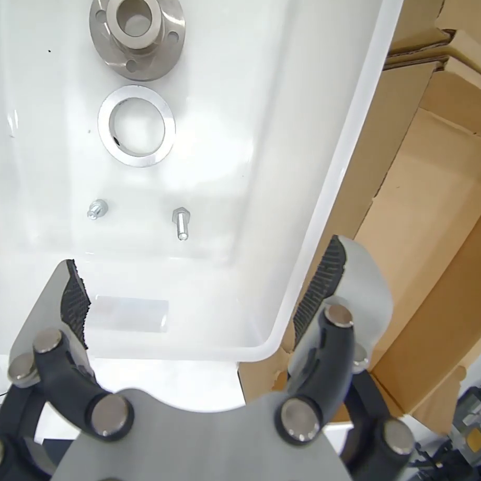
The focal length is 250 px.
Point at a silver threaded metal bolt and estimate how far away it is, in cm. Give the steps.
Pixel: (181, 215)
Edge pixels: (179, 240), (181, 207)
Apparent span = √((181 - 179)² + (240 - 207)²) = 33 px
Physical span ≈ 2.7 cm
Depth = focal length × physical span / apparent span = 250 × 2.7 / 33 = 20.5 cm
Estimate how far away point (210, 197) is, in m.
0.206
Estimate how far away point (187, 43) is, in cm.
15.7
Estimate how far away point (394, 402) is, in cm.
30.8
